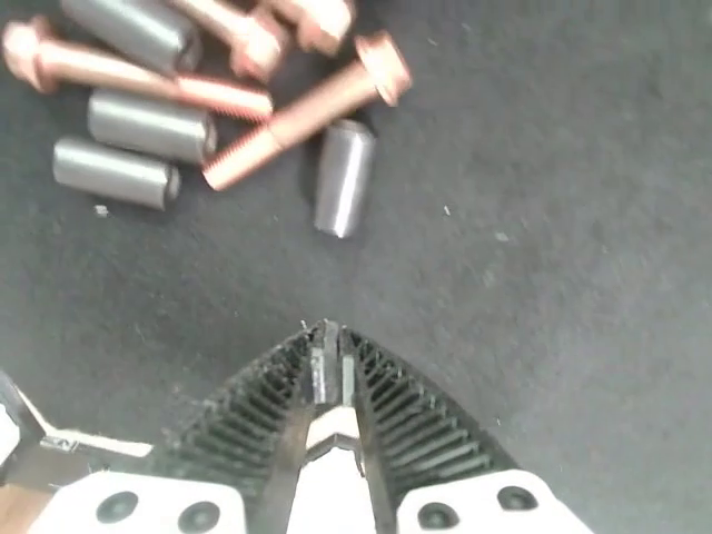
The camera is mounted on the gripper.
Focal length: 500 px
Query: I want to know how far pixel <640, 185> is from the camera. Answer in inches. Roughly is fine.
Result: approx. 7 inches
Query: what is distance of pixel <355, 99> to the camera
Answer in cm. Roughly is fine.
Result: approx. 16 centimeters
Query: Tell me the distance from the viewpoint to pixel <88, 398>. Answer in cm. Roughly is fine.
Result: approx. 24 centimeters
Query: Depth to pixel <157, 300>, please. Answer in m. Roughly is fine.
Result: approx. 0.21 meters
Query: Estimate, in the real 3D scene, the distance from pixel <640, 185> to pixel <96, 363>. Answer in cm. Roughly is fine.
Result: approx. 23 centimeters
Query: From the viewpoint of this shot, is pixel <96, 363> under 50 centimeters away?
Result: yes
